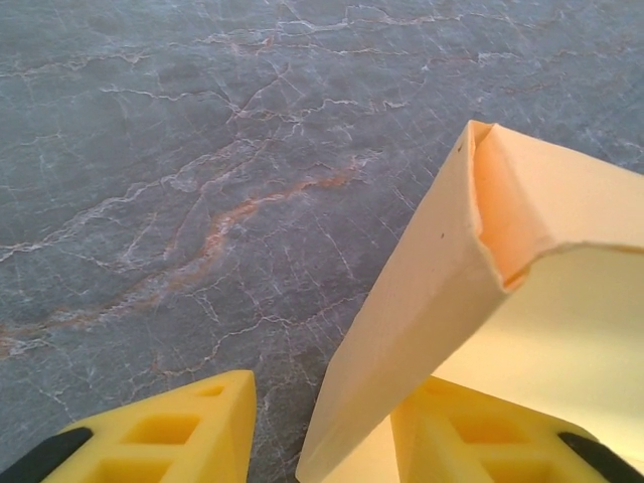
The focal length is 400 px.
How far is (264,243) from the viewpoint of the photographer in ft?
0.519

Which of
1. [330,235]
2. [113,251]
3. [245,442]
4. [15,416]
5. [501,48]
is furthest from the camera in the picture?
[501,48]

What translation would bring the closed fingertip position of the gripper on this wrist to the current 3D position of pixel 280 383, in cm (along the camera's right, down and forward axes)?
(-1.4, 1.4, 4.3)

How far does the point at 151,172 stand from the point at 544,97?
0.824ft

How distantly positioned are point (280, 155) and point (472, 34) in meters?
0.184

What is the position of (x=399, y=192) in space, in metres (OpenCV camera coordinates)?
(0.040, -0.024, 0.190)

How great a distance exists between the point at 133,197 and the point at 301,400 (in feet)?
0.322

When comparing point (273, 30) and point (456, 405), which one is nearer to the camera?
point (456, 405)

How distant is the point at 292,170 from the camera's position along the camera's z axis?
0.581 feet

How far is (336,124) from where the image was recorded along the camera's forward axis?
0.647 feet

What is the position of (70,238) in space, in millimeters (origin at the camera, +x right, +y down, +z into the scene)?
(-86, -1, 138)

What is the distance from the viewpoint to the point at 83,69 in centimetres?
16.9

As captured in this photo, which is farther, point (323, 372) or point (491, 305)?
point (323, 372)

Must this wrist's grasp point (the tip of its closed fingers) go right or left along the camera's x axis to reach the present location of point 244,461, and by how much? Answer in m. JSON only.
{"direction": "left", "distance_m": 0.017}

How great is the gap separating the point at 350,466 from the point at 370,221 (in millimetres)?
97

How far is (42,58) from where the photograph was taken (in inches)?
6.53

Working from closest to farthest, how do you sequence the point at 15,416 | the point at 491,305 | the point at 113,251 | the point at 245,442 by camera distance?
the point at 491,305, the point at 245,442, the point at 15,416, the point at 113,251

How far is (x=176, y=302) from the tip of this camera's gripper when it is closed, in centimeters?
6.9

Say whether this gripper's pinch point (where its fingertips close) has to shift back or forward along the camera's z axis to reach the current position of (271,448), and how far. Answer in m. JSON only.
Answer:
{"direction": "forward", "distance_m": 0.034}

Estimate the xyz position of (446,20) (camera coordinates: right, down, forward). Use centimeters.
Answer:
(8.8, -15.1, 26.7)

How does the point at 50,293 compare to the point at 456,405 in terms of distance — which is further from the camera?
the point at 50,293

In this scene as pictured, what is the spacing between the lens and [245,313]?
0.144 metres

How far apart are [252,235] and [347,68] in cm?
11.8

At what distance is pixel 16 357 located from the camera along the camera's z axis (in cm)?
11.9

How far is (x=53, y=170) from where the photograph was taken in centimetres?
14.7

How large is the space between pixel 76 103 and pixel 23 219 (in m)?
0.056

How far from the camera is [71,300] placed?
0.130 m
